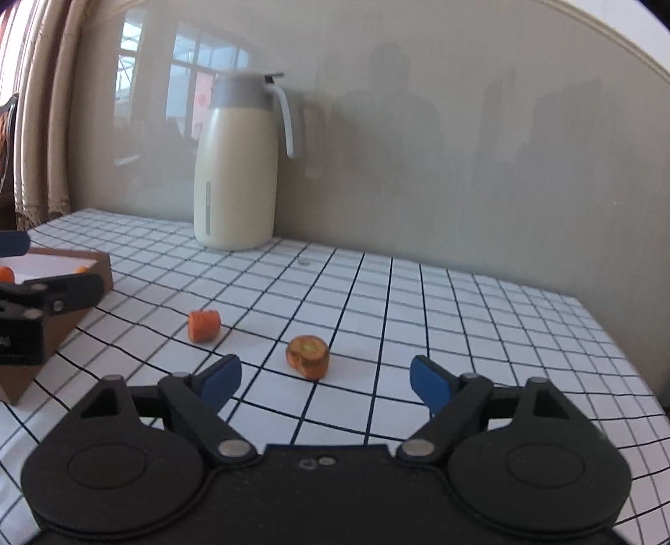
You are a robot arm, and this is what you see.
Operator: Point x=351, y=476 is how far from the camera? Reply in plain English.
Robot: The camera is 0.050 meters from point x=351, y=476.
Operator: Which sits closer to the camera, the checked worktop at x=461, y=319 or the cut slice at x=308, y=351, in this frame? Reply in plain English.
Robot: The cut slice is closer to the camera.
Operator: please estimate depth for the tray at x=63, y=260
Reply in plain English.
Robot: The camera is 0.293 meters from the tray at x=63, y=260.
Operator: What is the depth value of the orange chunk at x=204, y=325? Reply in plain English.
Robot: That's 0.254 meters.
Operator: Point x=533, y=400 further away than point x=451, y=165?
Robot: no
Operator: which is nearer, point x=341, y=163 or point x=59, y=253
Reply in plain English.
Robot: The nearer one is point x=59, y=253.
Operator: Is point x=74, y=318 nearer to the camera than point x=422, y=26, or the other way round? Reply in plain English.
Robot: Should be point x=74, y=318.
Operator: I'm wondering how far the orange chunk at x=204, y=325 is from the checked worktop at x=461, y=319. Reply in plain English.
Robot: That's roughly 0.285 meters.
